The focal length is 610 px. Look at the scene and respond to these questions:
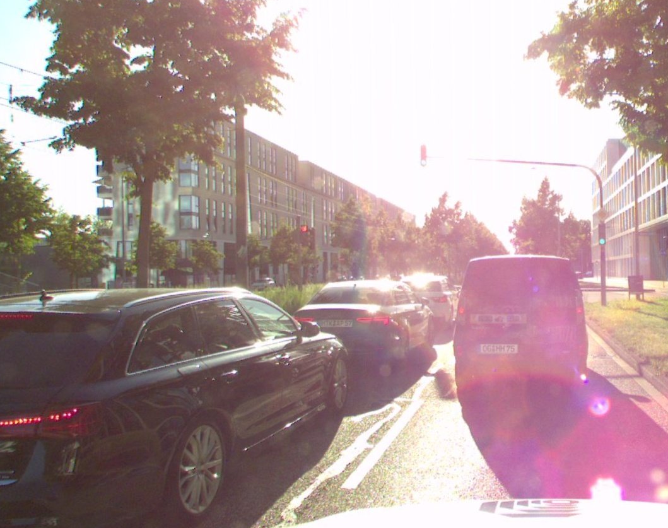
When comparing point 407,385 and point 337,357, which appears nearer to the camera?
point 337,357

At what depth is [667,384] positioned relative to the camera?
667 cm

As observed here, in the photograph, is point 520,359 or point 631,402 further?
point 520,359

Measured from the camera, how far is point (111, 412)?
372 cm

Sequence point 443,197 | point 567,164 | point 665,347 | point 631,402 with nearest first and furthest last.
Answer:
1. point 631,402
2. point 665,347
3. point 567,164
4. point 443,197

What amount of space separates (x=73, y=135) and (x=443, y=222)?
5641cm

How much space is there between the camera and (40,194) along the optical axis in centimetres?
2871

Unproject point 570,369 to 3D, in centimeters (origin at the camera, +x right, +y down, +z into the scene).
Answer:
(296, 133, 720)

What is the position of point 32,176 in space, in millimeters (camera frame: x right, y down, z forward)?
(-10720, -3282, 28144)

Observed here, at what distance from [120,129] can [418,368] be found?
25.2 ft

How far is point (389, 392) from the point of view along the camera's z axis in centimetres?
806

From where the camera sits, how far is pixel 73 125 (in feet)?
48.6

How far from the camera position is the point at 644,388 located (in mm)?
7133

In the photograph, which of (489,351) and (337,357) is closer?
(337,357)

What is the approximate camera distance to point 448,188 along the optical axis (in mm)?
69401

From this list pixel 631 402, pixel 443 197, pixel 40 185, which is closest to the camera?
pixel 631 402

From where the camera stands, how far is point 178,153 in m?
17.5

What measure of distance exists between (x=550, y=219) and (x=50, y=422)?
64751mm

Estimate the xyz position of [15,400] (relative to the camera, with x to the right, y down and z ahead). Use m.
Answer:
(-1.39, 0.64, 3.46)

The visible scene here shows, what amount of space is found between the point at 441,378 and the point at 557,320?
211cm

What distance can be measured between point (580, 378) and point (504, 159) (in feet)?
54.7

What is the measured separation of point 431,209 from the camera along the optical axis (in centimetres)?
6929

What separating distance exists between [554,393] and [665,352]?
304 cm
